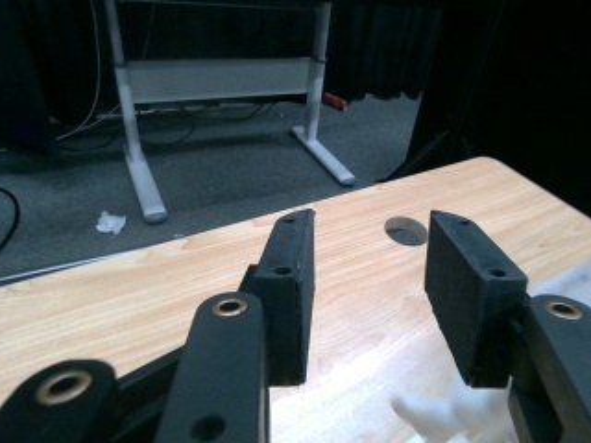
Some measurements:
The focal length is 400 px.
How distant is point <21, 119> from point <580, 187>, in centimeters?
Roughly 162.5 cm
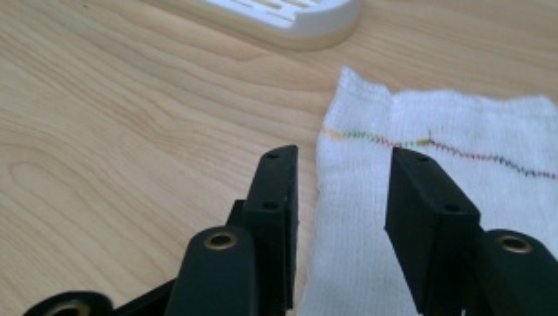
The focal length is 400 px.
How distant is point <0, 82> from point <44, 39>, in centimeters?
Roughly 4.1 cm
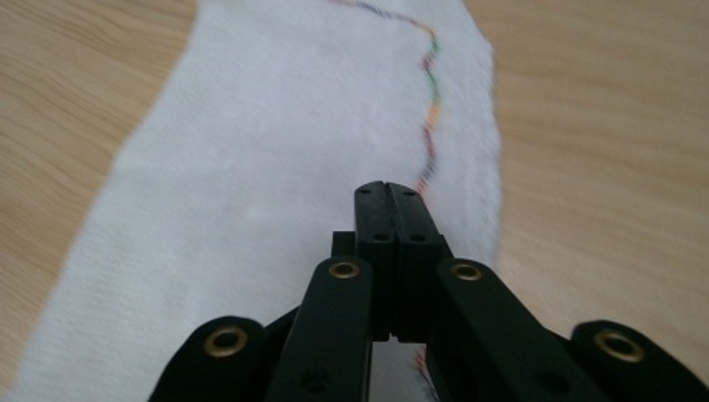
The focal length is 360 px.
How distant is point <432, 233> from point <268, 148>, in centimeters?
Roughly 9.3 cm
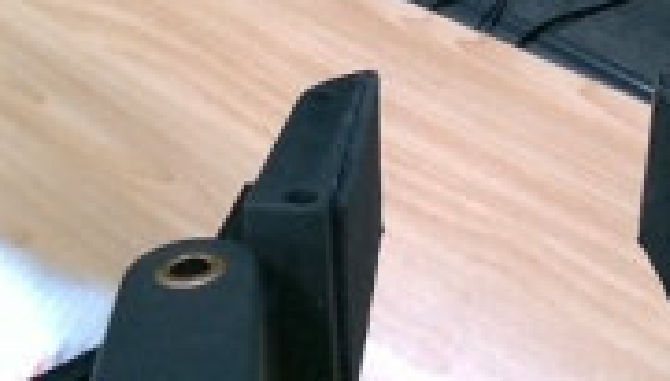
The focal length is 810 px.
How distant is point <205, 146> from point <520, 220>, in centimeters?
Roughly 15.8 cm
